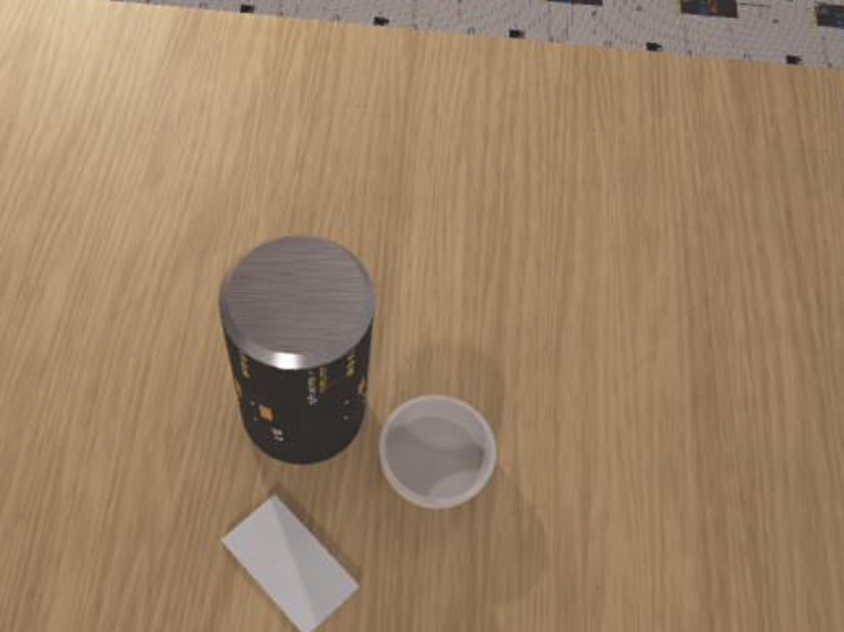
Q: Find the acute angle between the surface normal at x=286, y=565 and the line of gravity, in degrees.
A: 0
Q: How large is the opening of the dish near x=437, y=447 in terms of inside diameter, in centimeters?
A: 5
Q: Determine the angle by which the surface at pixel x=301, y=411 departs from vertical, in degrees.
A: 0
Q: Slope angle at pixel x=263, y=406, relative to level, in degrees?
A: 90
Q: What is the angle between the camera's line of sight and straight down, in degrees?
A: 30
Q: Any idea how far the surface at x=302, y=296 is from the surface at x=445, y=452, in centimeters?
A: 14
